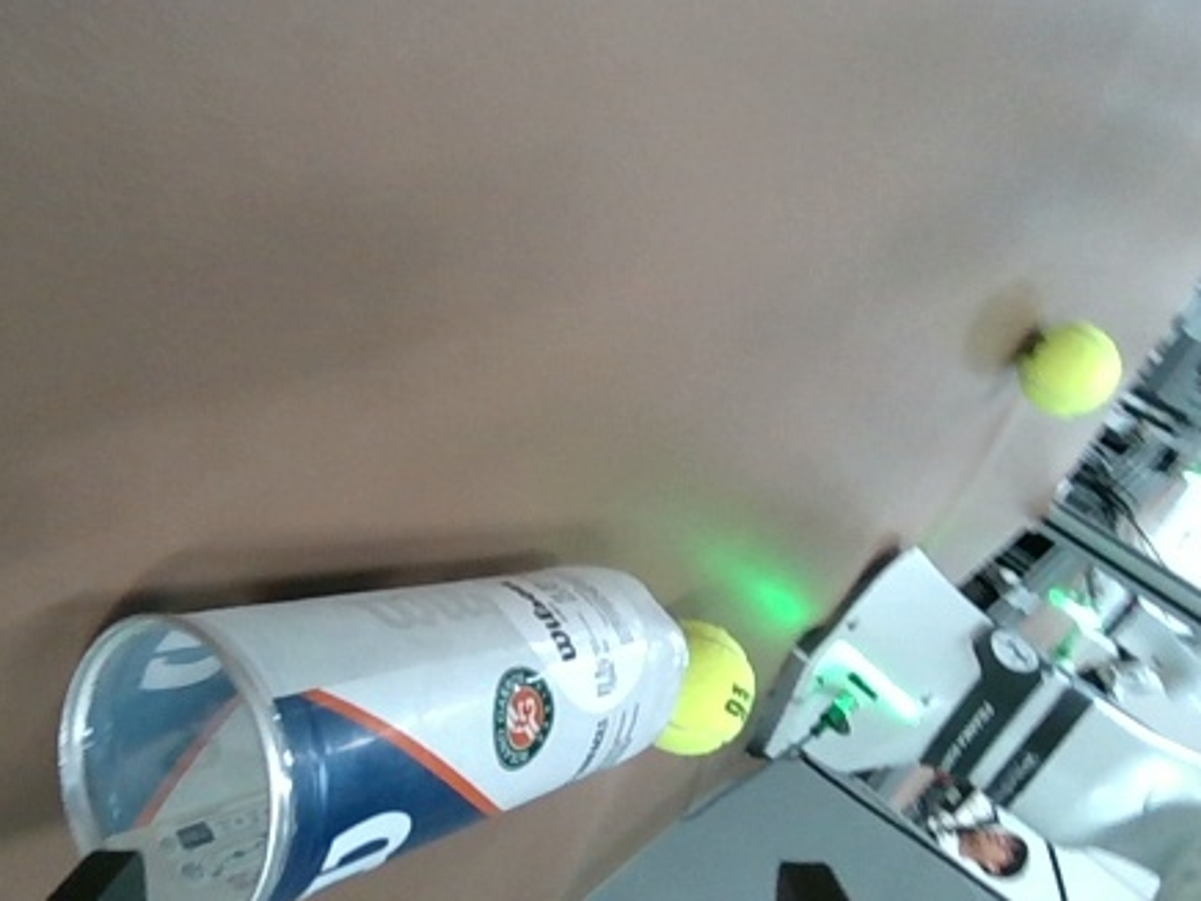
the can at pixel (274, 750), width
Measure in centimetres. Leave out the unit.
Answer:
7.0
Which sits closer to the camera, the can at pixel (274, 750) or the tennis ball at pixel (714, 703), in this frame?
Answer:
can
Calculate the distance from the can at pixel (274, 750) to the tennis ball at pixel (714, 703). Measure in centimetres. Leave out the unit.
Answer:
31.7
